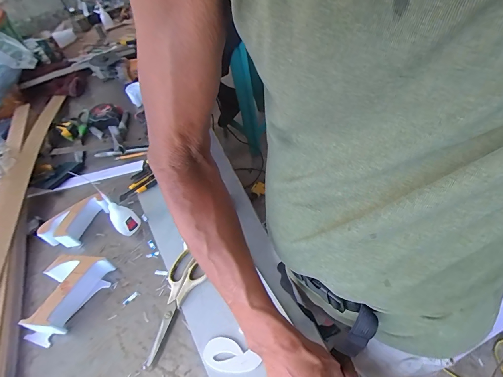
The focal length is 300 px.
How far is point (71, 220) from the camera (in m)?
0.599
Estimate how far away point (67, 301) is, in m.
0.485
